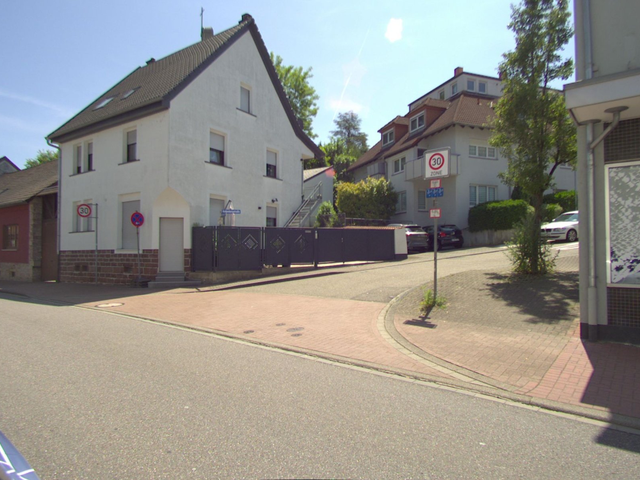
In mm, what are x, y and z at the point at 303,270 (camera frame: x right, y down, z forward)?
(-689, 1228, 16686)

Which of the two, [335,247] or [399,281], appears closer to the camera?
[399,281]

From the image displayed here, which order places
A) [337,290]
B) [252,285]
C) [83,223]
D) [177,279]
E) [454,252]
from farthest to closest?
[454,252] → [83,223] → [177,279] → [252,285] → [337,290]

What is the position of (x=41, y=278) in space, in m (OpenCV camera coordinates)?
(-15.49, 2.07, 21.82)

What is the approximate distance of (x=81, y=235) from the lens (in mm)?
18745

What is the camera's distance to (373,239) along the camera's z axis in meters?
17.9

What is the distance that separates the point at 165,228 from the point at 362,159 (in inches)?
964

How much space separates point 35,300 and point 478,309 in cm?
1457

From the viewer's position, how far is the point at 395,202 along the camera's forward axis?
88.8ft

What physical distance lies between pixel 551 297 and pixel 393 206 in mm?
18614

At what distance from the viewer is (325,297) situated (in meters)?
11.3

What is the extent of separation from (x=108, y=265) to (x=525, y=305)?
16301 mm

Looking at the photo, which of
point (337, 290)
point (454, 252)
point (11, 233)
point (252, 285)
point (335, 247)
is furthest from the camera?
point (11, 233)

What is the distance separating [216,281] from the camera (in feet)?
50.3

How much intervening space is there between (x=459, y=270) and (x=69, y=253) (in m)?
17.9

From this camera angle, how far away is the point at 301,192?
22702 millimetres

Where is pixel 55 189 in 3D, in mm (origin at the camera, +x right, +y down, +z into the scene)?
(-15352, -2879, 22757)

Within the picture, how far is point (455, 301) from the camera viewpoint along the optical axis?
361 inches

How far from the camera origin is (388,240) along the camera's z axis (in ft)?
60.1

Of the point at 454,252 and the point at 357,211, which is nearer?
the point at 454,252

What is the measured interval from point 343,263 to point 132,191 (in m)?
9.43

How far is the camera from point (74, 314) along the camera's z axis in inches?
395

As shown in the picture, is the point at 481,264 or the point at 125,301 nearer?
the point at 125,301
